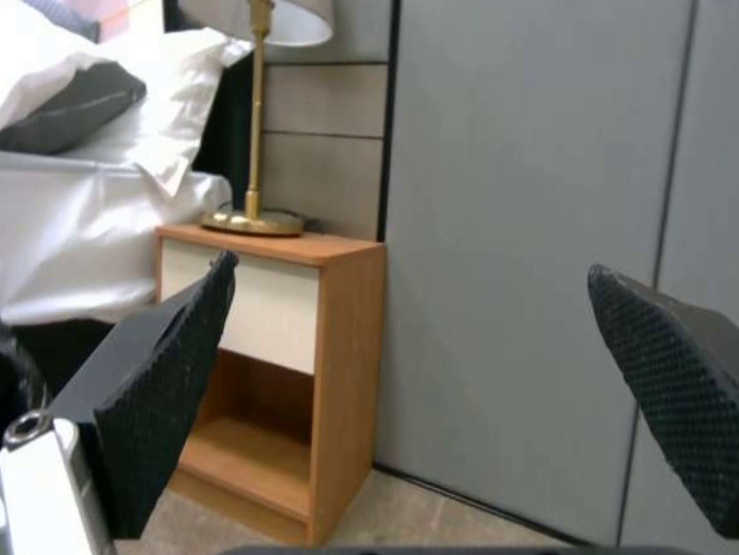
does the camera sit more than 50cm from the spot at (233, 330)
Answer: yes
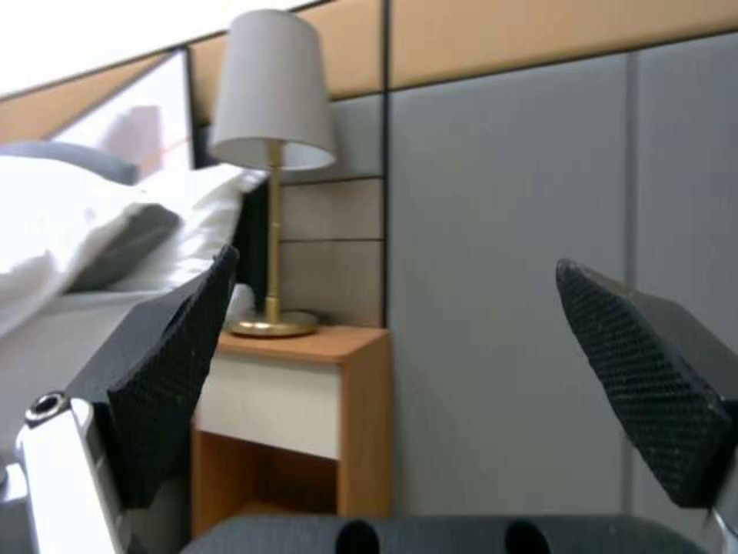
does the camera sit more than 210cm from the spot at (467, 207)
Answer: no
